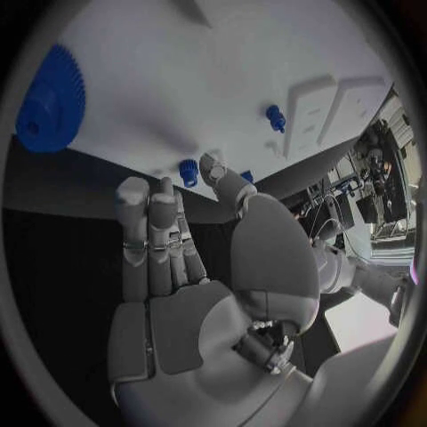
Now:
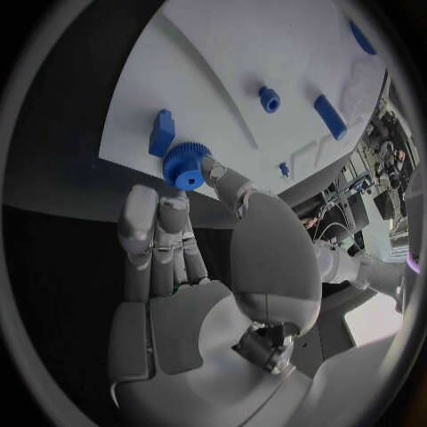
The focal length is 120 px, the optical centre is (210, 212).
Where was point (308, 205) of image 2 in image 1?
[292, 201]
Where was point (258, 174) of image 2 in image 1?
[222, 124]
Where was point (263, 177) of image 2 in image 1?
[235, 135]
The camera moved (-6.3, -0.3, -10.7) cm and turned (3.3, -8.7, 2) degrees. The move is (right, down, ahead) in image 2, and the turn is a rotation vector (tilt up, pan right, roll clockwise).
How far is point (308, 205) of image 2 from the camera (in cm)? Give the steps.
Same point in image 1: (292, 201)
Lens distortion: too large to triangulate
Depth: about 106.7 cm
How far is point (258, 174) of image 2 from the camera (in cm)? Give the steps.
Same point in image 1: (222, 124)
Lens distortion: too large to triangulate
Depth: about 20.4 cm
